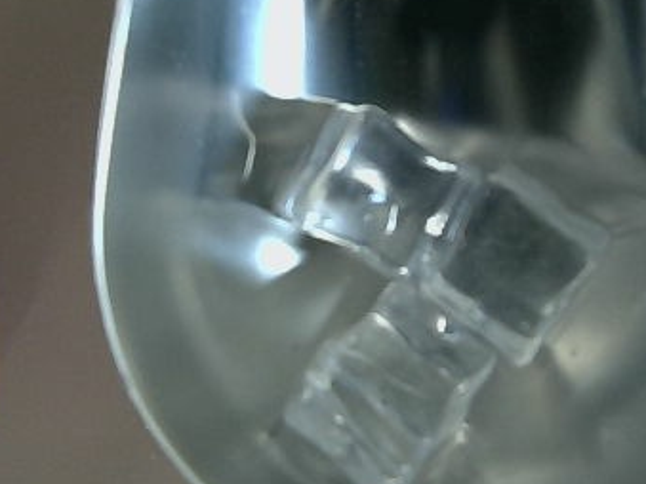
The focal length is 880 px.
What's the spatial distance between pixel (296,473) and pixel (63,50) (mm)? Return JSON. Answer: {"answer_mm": 208}
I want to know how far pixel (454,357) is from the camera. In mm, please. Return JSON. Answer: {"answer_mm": 156}
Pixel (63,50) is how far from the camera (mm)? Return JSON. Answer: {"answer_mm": 304}
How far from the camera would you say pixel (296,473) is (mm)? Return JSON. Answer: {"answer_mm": 144}
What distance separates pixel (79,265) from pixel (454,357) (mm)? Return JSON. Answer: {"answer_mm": 197}
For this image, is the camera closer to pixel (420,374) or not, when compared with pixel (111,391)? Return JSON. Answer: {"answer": true}
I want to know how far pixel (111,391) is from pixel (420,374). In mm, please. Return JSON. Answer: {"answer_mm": 200}
